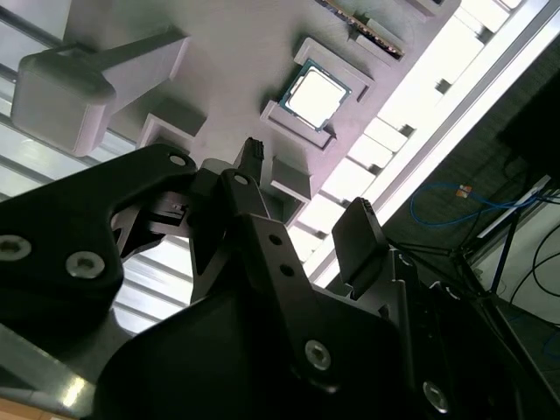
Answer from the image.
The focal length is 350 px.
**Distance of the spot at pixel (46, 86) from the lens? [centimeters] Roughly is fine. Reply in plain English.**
The distance from the camera to the spot at pixel (46, 86) is 12cm.

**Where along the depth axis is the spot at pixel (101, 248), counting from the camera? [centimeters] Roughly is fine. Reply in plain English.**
In camera coordinates, the spot at pixel (101, 248) has a depth of 7cm.

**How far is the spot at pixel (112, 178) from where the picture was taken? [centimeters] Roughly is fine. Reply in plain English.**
Seen from the camera, the spot at pixel (112, 178) lies at a depth of 9cm.

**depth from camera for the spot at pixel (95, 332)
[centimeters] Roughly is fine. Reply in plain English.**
The camera is separated from the spot at pixel (95, 332) by 6cm.

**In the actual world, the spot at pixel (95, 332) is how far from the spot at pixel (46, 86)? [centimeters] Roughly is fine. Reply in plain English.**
The direct distance between the spot at pixel (95, 332) and the spot at pixel (46, 86) works out to 10cm.

